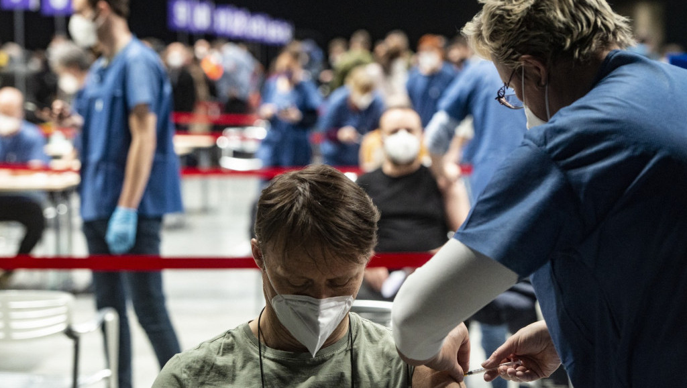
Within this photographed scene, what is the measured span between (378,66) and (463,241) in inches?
241

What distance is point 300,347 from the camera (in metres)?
1.45

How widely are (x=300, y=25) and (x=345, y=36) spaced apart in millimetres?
1407

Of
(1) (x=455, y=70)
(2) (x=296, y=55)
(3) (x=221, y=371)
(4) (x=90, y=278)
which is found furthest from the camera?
(1) (x=455, y=70)

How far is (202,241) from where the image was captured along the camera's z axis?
7.11 meters

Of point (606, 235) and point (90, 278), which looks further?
point (90, 278)

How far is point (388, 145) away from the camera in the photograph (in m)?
3.77

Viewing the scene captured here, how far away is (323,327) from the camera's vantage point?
1.38 m

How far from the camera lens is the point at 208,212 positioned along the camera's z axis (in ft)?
28.7

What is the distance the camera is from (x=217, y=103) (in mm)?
13367

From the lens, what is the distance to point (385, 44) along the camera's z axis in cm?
921

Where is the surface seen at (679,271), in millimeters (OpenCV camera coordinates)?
(477, 110, 1120)

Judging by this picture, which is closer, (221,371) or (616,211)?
(616,211)

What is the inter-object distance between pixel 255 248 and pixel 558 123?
64 centimetres

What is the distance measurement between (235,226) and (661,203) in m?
6.99

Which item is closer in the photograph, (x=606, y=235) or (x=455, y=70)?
(x=606, y=235)

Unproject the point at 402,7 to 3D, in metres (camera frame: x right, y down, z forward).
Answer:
(1.78, -5.65, 23.94)

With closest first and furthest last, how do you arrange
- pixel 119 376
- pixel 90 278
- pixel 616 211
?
pixel 616 211
pixel 119 376
pixel 90 278

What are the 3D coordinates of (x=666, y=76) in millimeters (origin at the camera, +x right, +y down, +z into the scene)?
(482, -175, 1176)

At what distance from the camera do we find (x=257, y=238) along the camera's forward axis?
4.71 feet

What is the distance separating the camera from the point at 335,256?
4.48ft

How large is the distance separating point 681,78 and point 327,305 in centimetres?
69

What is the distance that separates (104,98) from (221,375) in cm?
198
